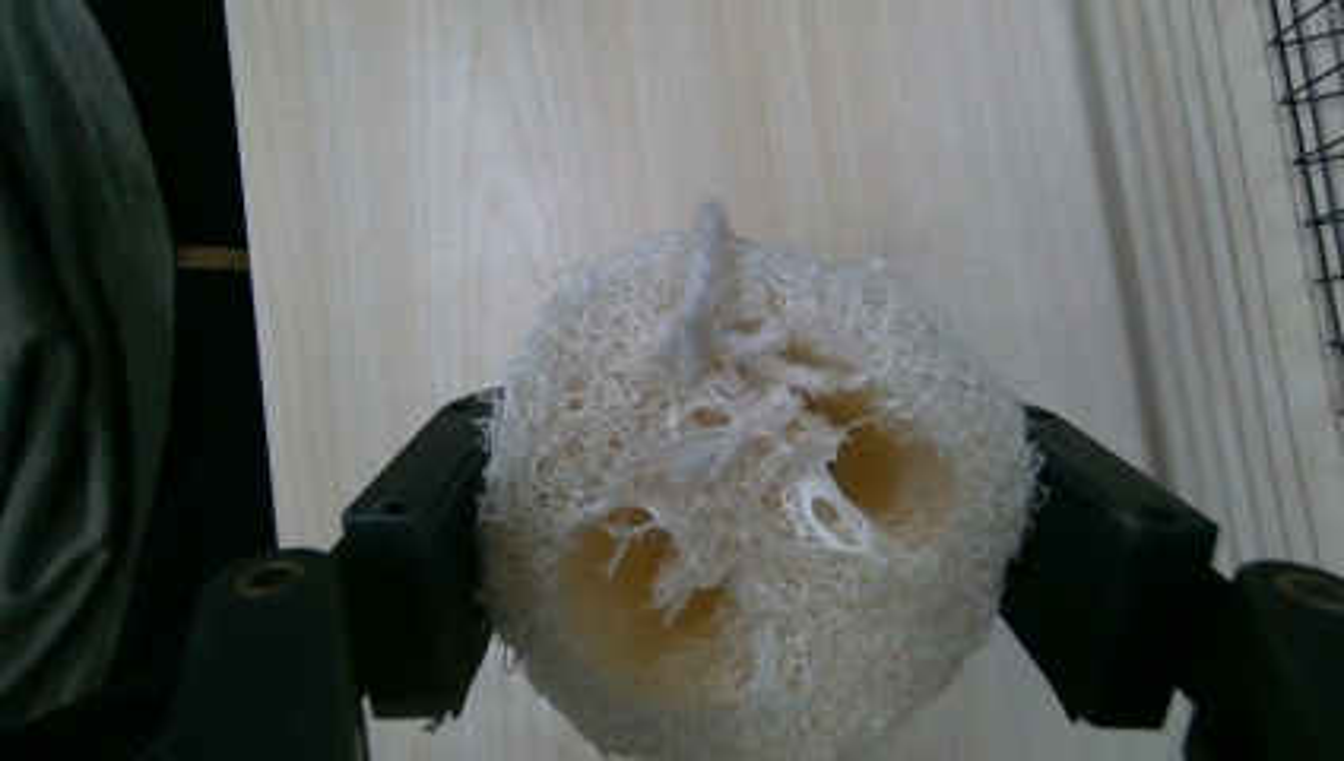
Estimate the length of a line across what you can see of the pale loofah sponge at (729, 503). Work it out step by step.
True size: about 5.0 cm
Endpoints: (494, 415), (995, 604)
Size in pixels = sqrt((995 - 494)^2 + (604 - 415)^2) = 535 px
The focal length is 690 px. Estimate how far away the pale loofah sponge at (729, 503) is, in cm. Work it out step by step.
Depth = focal length * true size / size in pixels = 690 * 5.0 / 535 = 6.4 cm
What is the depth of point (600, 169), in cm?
16.7
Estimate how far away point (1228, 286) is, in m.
0.147
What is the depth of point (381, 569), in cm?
6.4
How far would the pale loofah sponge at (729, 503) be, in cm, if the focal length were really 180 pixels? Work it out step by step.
Depth = focal length * true size / size in pixels = 180 * 5.0 / 535 = 1.7 cm
